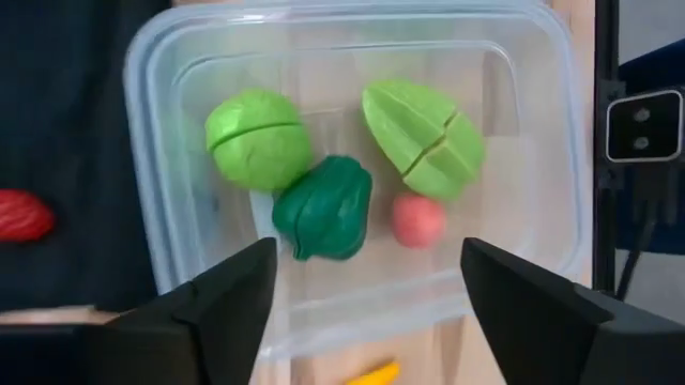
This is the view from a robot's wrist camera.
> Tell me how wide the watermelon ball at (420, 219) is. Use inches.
It's about 1.2 in across.
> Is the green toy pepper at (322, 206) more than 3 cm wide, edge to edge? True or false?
True
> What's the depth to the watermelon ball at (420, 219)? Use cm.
The camera is 19.5 cm from the watermelon ball at (420, 219).
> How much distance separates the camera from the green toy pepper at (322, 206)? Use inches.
Depth: 6.6 in.
